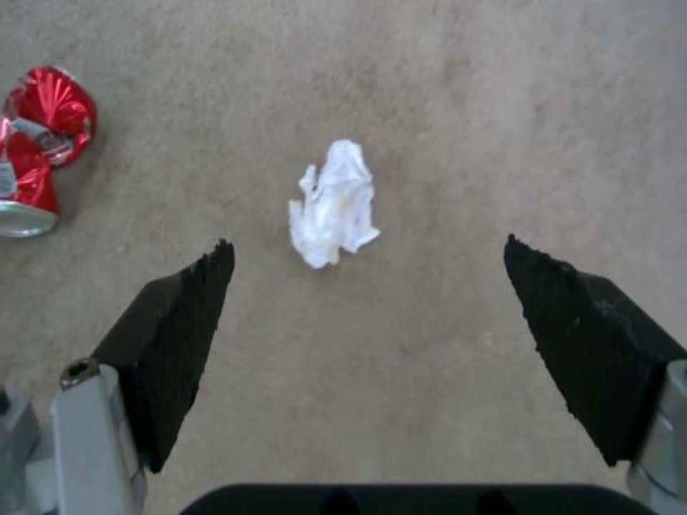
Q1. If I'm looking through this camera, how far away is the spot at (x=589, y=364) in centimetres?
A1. 8.8 cm.

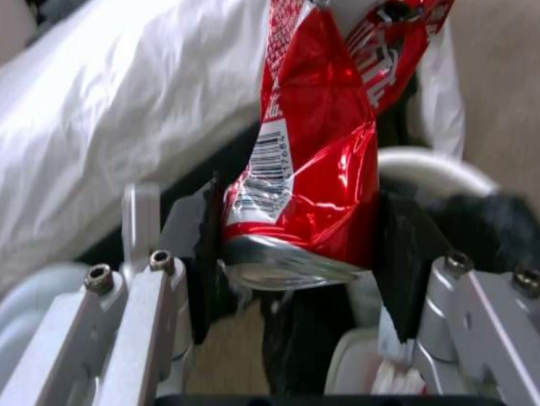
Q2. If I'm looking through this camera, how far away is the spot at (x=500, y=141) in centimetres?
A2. 72.8 cm.

